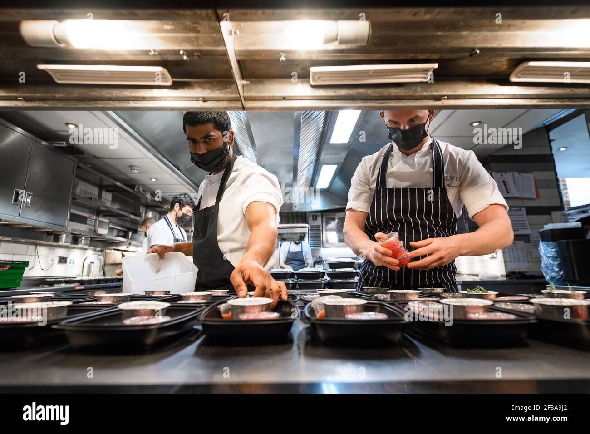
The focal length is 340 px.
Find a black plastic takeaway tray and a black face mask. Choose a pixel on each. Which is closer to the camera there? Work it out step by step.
Black plastic takeaway tray: at (127, 335), depth: about 53.3 cm
Black face mask: at (409, 135), depth: about 114.9 cm
Compare the depths: 53.3 < 114.9
Closer: black plastic takeaway tray
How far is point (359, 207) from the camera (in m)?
1.33
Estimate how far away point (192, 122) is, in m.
1.15
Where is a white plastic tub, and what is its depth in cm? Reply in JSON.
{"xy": [159, 273], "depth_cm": 129.1}
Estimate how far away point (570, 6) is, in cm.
64.7
